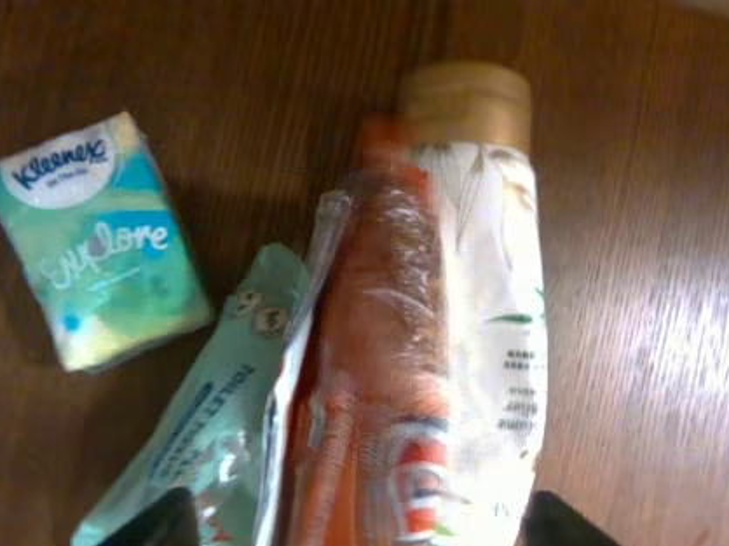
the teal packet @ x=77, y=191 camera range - 19 cm.
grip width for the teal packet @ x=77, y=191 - 5 cm.
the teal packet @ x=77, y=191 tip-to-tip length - 8 cm.
